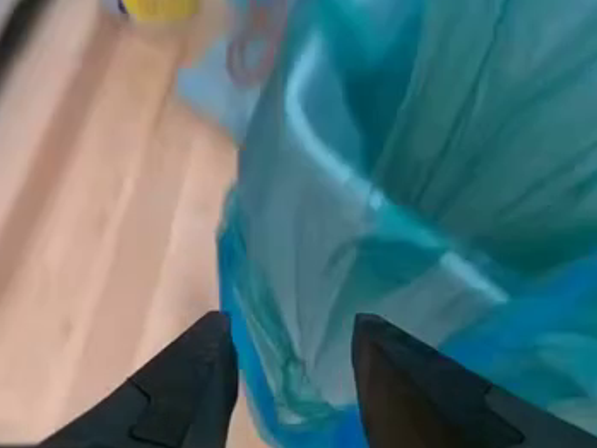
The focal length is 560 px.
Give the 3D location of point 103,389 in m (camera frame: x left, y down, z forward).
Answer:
(0.140, 0.119, 0.383)

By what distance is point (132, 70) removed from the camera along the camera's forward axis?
1.750 ft

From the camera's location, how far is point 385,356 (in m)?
0.088

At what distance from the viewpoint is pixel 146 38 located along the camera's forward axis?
559 millimetres

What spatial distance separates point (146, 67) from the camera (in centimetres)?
54.0

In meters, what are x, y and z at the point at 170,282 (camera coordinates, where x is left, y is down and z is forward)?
(0.103, 0.047, 0.436)

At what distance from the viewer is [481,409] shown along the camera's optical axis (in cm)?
6.9

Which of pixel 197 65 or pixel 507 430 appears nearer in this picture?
pixel 507 430

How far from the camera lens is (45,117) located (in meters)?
0.482

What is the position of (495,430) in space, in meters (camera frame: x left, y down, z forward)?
(-0.022, 0.024, 0.064)

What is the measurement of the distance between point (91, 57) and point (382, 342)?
52.0 centimetres

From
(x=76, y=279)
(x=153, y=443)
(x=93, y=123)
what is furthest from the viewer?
(x=93, y=123)

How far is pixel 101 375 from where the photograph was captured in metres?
0.387

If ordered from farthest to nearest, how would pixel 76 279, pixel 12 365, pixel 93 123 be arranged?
pixel 93 123, pixel 76 279, pixel 12 365

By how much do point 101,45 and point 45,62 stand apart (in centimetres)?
5.8

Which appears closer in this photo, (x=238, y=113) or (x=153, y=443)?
(x=153, y=443)

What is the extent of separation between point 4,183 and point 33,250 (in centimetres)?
6.8

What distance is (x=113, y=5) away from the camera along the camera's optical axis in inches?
21.52

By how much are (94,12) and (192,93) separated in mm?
147

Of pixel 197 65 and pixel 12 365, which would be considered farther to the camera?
pixel 197 65

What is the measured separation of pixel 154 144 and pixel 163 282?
137 mm

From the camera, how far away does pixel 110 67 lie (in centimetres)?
52.9

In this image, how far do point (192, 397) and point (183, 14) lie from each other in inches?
22.04
